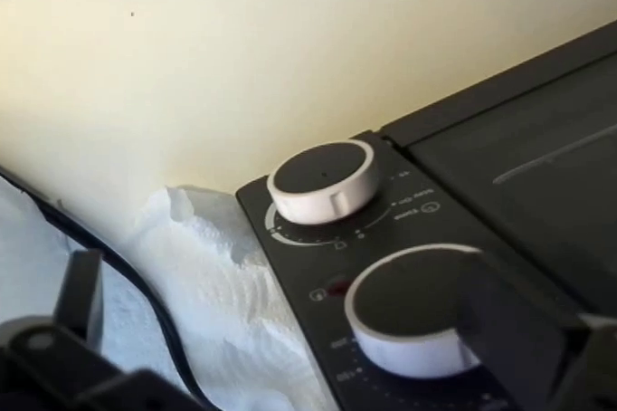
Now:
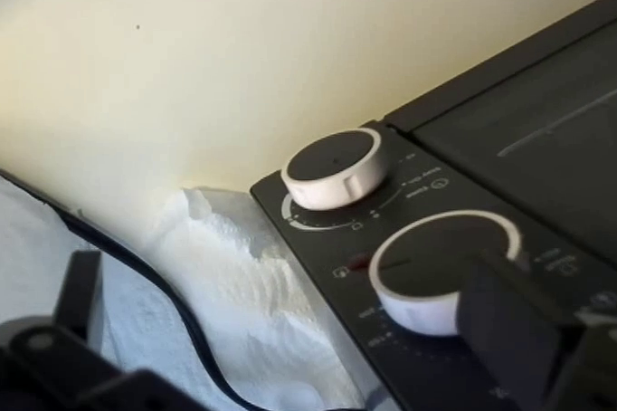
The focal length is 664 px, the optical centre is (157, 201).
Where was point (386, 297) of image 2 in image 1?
[360, 331]
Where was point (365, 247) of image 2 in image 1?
[346, 269]
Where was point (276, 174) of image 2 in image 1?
[263, 180]
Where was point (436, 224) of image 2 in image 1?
[418, 257]
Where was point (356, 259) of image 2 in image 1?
[335, 282]
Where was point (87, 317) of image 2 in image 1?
on the gripper
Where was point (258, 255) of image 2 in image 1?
[239, 261]
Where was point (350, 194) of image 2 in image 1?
[336, 210]
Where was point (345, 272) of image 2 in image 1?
[322, 294]
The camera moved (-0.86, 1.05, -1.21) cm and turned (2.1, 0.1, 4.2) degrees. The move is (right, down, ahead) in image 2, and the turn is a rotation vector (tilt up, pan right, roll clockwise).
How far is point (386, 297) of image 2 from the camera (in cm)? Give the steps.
Match in image 1: (360, 331)
Lens distortion: small
Corrected for the turn = (360, 331) rotated by (-2.1, -0.1, -4.2) degrees = (370, 341)
Disparity in y = 341 - 297 = 44 px
Pixels from centre = 341 - 201 = 140 px
Depth = (focal length * move down - pixels from centre * move ahead) / disparity = (664 * 1.05 - 140 * (-1.21)) / 44 = (697.2 - (-169.4)) / 44 = 866.6 / 44 = 19.7 cm
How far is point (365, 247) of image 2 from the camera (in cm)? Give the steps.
Match in image 1: (346, 269)
Lens distortion: small
Corrected for the turn = (346, 269) rotated by (-2.1, -0.1, -4.2) degrees = (351, 280)
Disparity in y = 280 - 247 = 33 px
Pixels from centre = 280 - 201 = 79 px
Depth = (focal length * move down - pixels from centre * move ahead) / disparity = (664 * 1.05 - 79 * (-1.21)) / 33 = (697.2 - (-95.59)) / 33 = 792.79 / 33 = 24.0 cm
